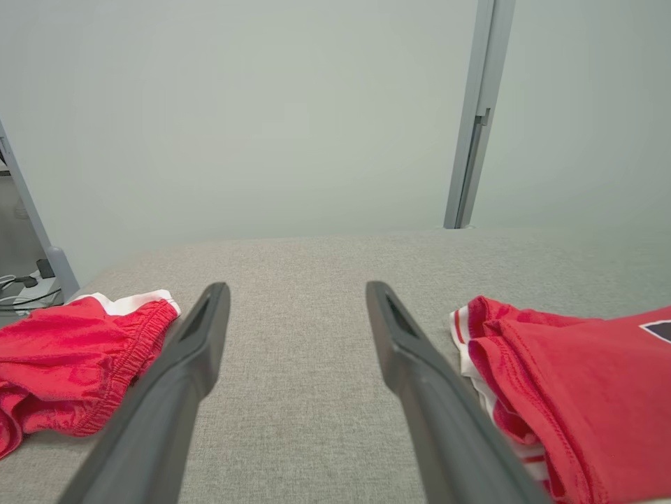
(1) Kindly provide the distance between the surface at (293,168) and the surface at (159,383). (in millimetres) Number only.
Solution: 716
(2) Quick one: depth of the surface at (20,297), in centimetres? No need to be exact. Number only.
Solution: 96
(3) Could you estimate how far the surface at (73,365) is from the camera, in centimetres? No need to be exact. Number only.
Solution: 22
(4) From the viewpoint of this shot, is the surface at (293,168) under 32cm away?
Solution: No.
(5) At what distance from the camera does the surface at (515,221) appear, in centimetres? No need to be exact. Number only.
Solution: 86
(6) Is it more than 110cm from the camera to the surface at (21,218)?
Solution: Yes.
